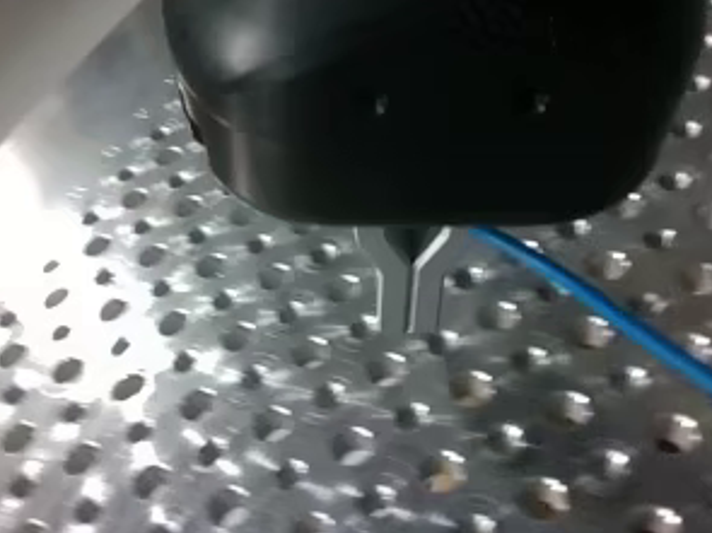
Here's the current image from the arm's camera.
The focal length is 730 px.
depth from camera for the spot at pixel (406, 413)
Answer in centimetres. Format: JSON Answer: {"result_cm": 15.9}
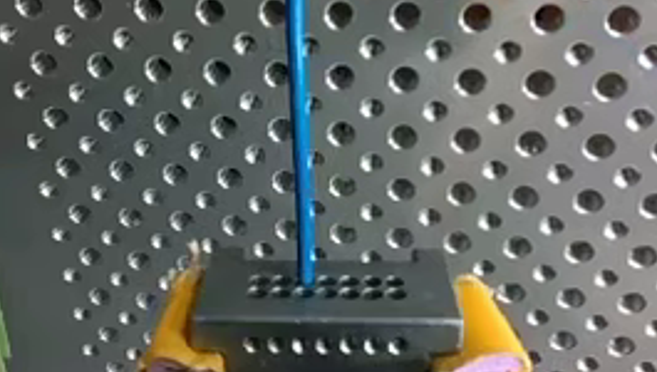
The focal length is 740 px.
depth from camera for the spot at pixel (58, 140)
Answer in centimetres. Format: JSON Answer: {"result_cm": 26.5}
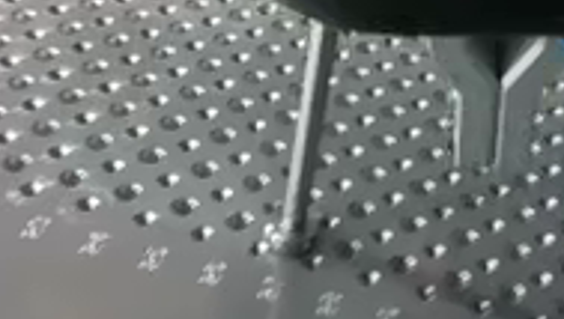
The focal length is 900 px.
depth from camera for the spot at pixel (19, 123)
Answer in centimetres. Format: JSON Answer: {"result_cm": 35.3}
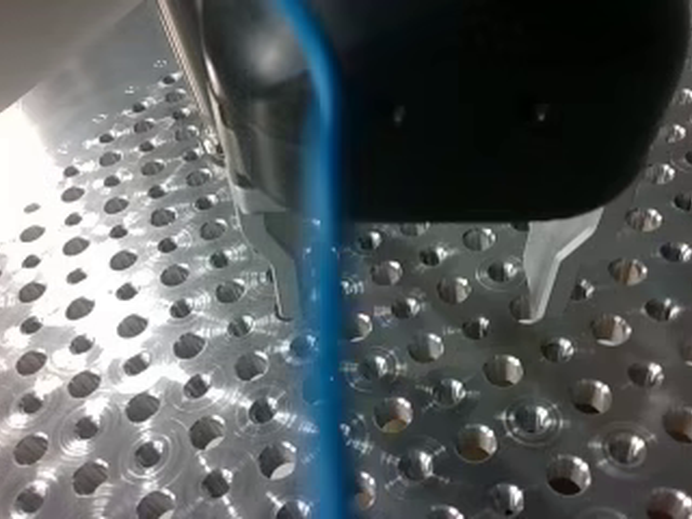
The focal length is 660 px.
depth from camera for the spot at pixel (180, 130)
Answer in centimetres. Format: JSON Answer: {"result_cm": 25.1}
